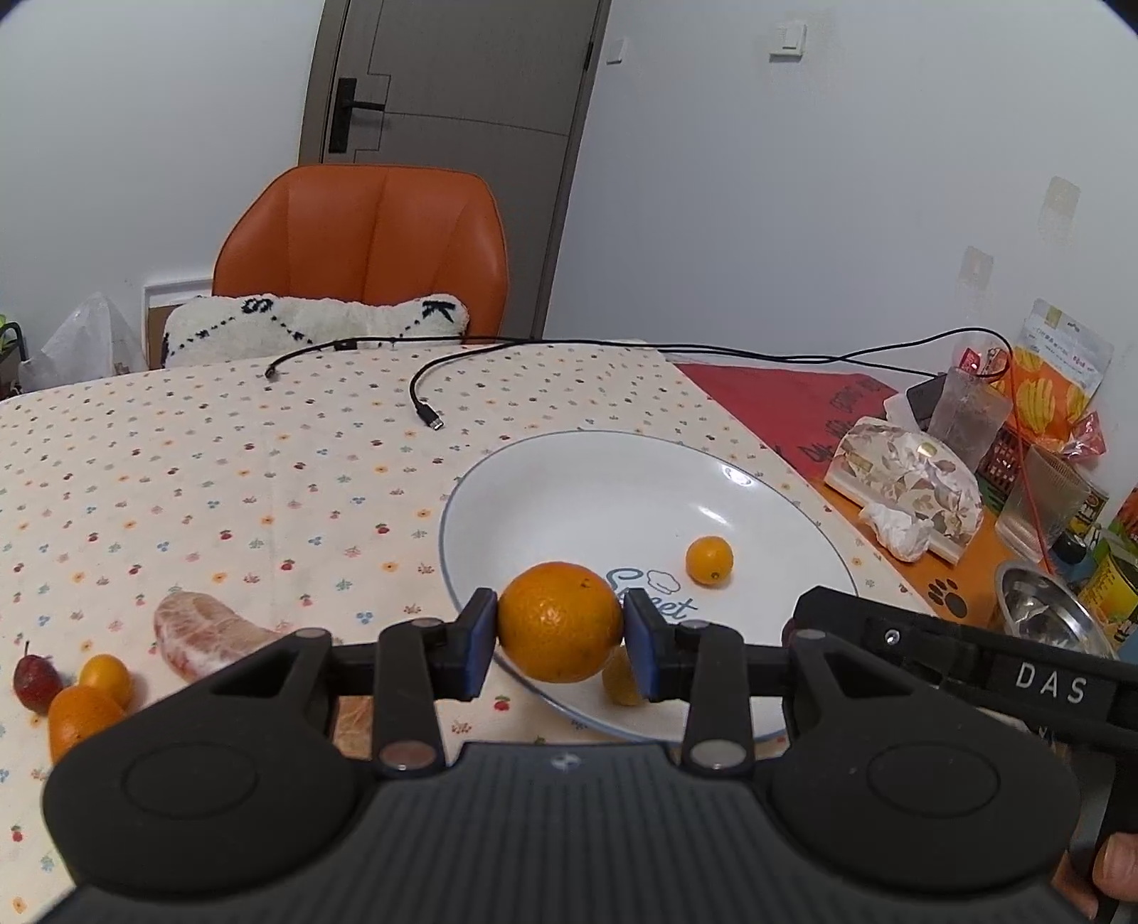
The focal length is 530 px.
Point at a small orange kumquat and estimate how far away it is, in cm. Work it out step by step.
Pixel: (710, 560)
Edge pixels: (709, 536), (709, 588)
Apparent size = 588 − 536 = 52 px
True size ≈ 2.7 cm
Distance from the camera = focal length × true size ÷ apparent size = 530 × 2.7 ÷ 52 = 27.5 cm
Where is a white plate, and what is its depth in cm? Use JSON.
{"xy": [570, 491], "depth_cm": 29.6}
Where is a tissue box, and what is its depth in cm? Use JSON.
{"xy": [907, 477], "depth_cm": 35.3}
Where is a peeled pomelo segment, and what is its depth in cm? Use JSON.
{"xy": [203, 635], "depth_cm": 16.7}
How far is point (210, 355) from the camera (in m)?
0.596
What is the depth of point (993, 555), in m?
0.375
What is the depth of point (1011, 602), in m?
0.265
